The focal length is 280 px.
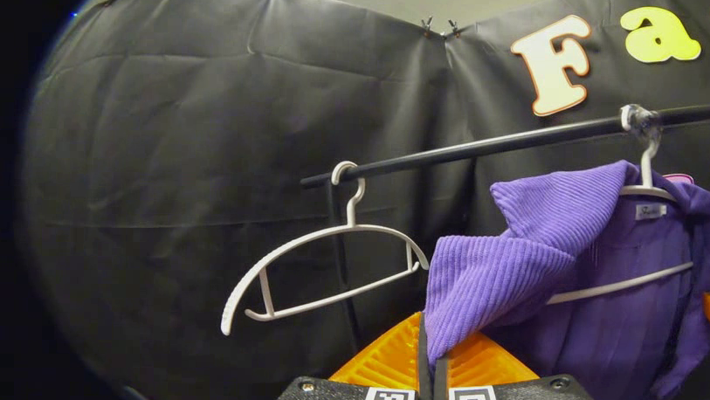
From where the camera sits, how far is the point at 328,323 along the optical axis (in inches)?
19.84

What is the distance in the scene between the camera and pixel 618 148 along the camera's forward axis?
41.7 centimetres

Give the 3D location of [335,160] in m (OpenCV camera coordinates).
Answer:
(-0.041, -0.090, 0.562)

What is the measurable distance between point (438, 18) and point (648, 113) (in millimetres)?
1106

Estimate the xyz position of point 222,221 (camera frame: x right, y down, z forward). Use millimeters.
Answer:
(-229, 43, 439)

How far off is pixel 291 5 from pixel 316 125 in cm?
43.5

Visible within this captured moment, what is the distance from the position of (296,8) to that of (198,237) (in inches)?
26.42

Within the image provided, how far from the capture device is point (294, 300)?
48.7 centimetres

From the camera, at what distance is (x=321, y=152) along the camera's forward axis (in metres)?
0.551

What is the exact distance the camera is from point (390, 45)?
28.99 inches

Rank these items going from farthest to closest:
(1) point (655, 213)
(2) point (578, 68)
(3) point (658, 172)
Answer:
(2) point (578, 68), (3) point (658, 172), (1) point (655, 213)

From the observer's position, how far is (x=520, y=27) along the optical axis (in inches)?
25.29

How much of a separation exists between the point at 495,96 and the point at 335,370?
3.077 feet

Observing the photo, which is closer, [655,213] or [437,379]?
[437,379]

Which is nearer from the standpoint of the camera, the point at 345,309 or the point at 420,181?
the point at 345,309

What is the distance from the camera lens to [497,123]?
0.716m

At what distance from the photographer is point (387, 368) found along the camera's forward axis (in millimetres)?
88

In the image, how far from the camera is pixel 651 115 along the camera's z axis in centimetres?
13.0

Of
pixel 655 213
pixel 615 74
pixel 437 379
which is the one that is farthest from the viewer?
pixel 615 74

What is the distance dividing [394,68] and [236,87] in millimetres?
459

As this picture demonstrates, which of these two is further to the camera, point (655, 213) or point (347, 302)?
point (347, 302)

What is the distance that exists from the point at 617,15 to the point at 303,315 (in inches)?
46.45

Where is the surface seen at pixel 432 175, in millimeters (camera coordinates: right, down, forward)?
(192, -70, 670)
